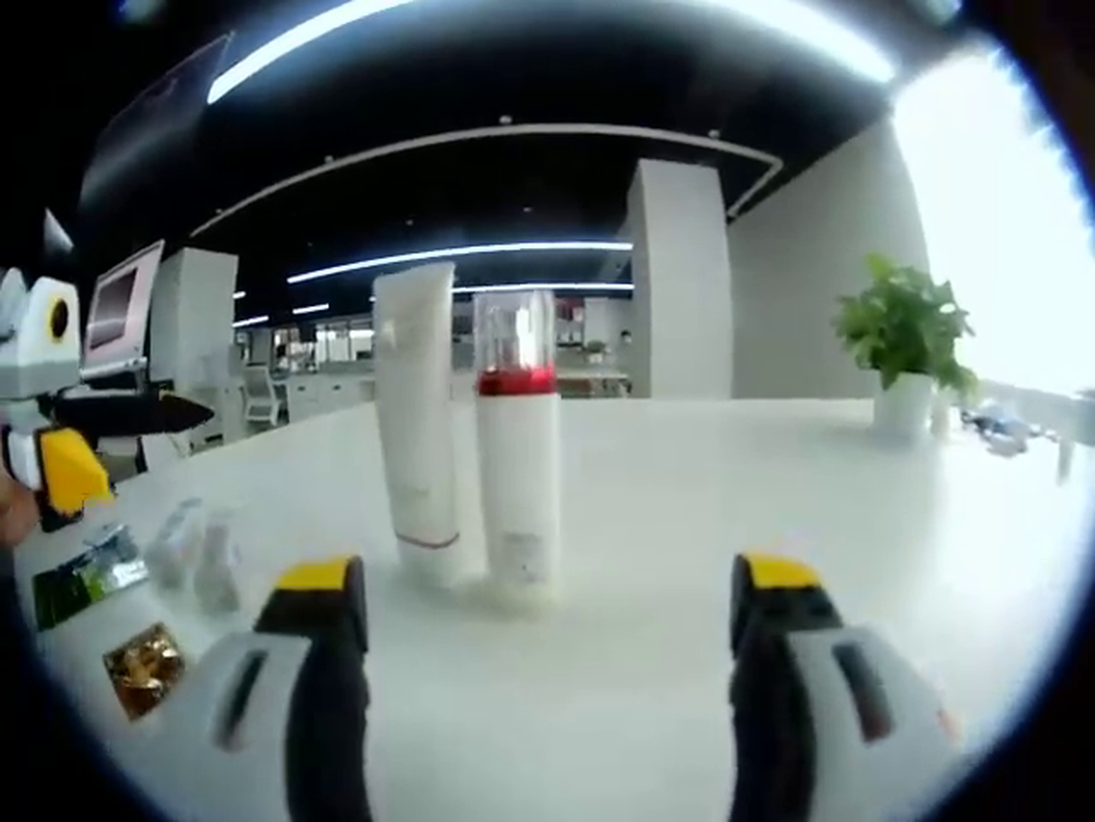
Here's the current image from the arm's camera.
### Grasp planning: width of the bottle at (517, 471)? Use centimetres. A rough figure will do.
It's about 4 centimetres across.

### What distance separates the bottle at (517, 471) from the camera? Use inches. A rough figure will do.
Looks like 6 inches.

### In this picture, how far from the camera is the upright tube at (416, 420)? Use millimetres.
The camera is 174 millimetres from the upright tube at (416, 420).

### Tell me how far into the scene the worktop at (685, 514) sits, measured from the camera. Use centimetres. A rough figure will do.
Its depth is about 29 centimetres.

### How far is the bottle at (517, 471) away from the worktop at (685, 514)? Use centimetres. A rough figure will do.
Somewhere around 19 centimetres.

